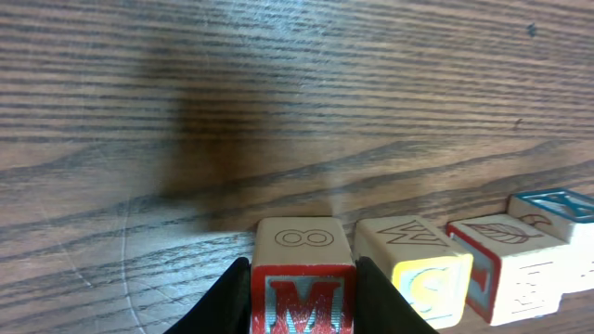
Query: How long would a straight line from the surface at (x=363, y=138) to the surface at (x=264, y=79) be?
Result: 4.2 centimetres.
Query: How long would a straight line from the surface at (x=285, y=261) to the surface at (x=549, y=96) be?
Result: 12.9 centimetres.
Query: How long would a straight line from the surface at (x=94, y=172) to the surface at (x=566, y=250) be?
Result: 16.8 centimetres.
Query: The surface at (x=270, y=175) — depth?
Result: 10.9 centimetres.
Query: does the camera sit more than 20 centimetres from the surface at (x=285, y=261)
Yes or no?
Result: No.
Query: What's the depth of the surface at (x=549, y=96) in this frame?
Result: 12.5 centimetres.
